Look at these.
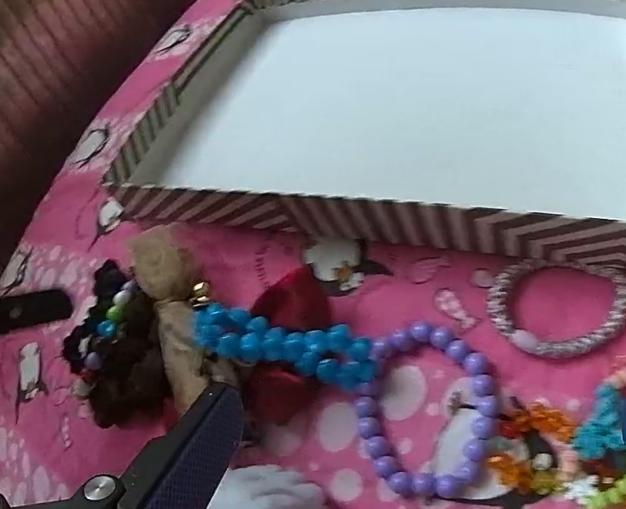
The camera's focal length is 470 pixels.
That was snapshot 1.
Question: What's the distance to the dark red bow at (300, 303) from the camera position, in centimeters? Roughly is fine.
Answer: 20

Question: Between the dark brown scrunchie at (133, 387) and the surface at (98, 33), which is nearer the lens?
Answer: dark brown scrunchie at (133, 387)

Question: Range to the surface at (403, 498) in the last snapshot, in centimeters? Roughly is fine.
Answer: 16

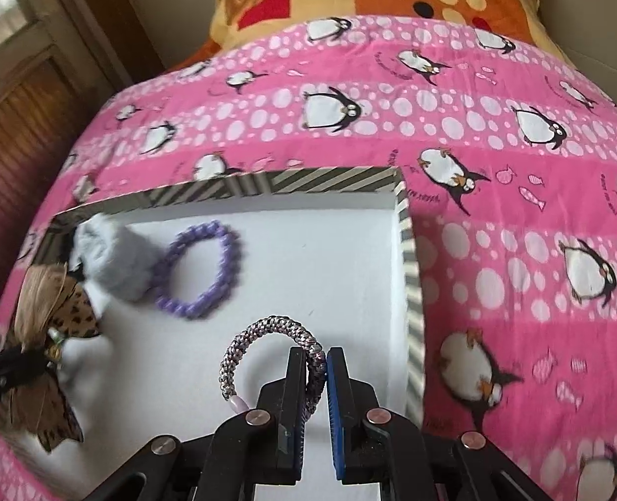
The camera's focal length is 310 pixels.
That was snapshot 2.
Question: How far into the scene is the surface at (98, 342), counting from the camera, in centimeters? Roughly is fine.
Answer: 18

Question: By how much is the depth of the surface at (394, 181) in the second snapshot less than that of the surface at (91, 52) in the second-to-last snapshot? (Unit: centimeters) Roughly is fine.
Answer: 36

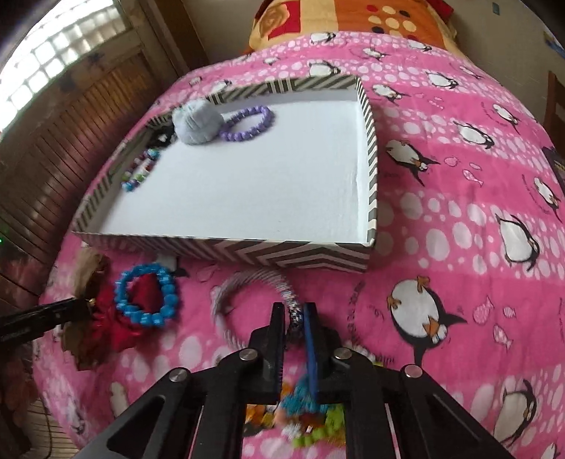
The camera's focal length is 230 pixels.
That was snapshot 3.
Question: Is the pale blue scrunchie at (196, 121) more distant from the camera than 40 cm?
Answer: No.

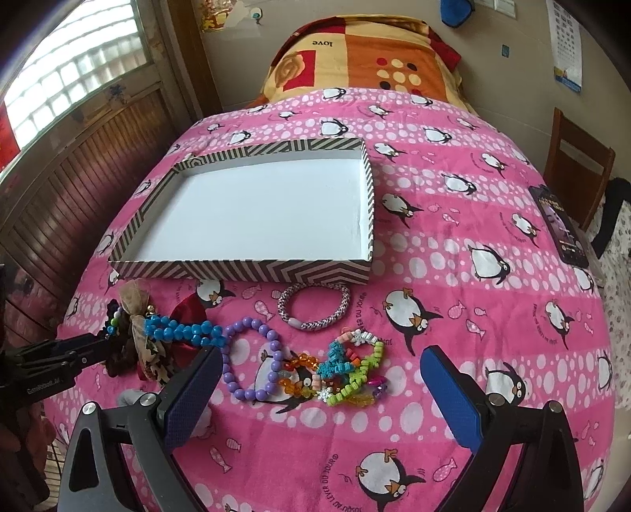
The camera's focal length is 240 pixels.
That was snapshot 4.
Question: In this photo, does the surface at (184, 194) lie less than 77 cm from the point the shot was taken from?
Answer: Yes.

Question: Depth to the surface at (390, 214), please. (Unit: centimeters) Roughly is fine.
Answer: 26

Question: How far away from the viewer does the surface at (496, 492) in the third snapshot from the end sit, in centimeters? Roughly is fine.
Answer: 4

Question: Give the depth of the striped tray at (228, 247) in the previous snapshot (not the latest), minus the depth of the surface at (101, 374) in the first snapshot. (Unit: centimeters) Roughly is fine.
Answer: -9

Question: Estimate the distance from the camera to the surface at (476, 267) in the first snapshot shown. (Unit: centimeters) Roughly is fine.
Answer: 20

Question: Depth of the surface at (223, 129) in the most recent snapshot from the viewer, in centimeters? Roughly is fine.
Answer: 45

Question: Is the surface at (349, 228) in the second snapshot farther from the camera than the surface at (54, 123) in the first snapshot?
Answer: No.

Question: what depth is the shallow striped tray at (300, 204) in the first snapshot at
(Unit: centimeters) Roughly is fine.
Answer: 21

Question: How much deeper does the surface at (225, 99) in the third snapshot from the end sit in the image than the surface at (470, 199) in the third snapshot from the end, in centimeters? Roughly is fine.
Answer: 10

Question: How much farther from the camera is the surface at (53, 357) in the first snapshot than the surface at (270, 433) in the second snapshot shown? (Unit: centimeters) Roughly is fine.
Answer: 21

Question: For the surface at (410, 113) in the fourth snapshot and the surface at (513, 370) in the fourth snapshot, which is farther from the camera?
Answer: surface at (410, 113) in the fourth snapshot

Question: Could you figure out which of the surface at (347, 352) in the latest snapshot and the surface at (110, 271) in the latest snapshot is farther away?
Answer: surface at (110, 271) in the latest snapshot

